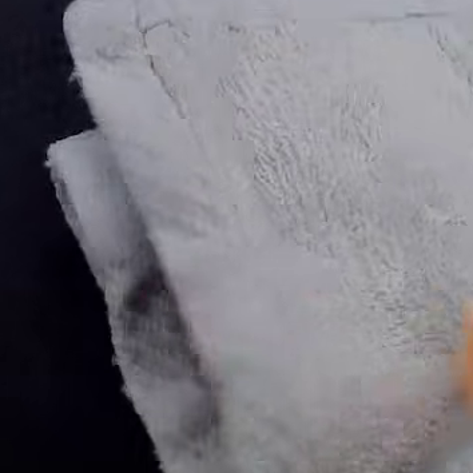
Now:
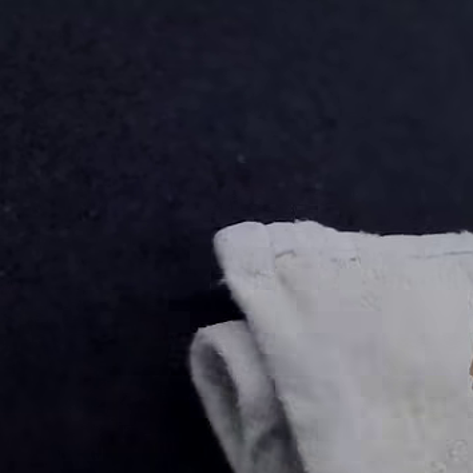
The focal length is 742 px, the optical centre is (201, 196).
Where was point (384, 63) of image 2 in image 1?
out of view
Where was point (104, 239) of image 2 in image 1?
out of view
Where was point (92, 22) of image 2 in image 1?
out of view
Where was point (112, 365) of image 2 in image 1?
out of view
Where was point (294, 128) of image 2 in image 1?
out of view
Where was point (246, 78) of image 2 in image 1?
out of view
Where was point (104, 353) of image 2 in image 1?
out of view
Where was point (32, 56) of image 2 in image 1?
out of view
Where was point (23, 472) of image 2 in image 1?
out of view
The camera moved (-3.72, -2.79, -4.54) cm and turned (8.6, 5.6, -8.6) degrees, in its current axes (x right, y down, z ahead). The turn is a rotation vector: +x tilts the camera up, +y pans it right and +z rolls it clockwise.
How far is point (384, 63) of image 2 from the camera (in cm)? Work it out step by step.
In image 1: out of view, so can't triangulate
Depth ≈ 26.1 cm
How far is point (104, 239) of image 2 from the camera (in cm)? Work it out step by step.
In image 1: out of view, so can't triangulate
Depth ≈ 19.5 cm
